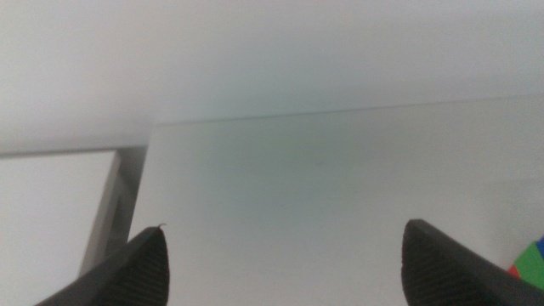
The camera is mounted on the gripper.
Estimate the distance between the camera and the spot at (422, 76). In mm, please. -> 645
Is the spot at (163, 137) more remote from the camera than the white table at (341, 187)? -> Yes
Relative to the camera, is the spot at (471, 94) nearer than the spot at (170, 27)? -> No
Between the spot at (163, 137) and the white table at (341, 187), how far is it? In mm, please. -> 323
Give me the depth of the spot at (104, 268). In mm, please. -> 92
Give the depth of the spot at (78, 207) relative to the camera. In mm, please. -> 590
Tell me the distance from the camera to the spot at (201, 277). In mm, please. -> 513
